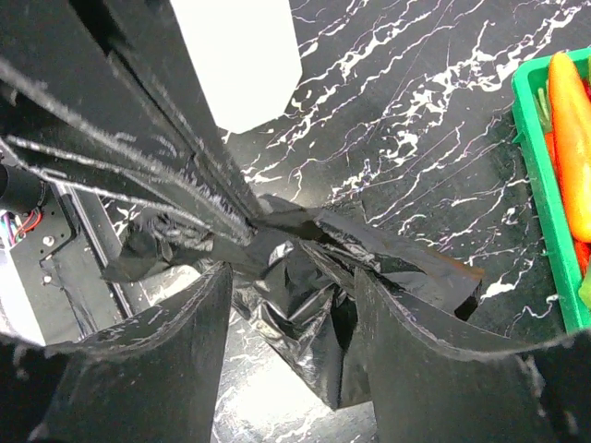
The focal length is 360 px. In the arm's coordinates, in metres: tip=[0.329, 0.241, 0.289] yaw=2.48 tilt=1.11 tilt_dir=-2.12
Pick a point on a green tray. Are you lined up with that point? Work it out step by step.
Green tray: at (530, 77)
Spot straight below the gripper: (353, 295)
Offset right in the image ~ 0.189 m
Offset up in the image ~ 0.204 m
Image right, in the arm's axes = (cos(yaw), sin(yaw)) = (cos(2.48), sin(2.48)) = (-0.789, 0.614)
Image up, in the arm's axes = (-sin(yaw), cos(yaw)) = (-0.614, -0.789)
Move = offset right * image right + offset up * image up = 0.189 * (-0.789, 0.614) + 0.204 * (-0.614, -0.789) = (-0.274, -0.045) m
Goal = tip + move = (0.329, 0.241) + (-0.274, -0.045) = (0.055, 0.196) m
Distance to move = sqrt((-0.274)**2 + (-0.045)**2) = 0.278 m
Lined up (within 0.02 m)? 0.278 >= 0.02, so no
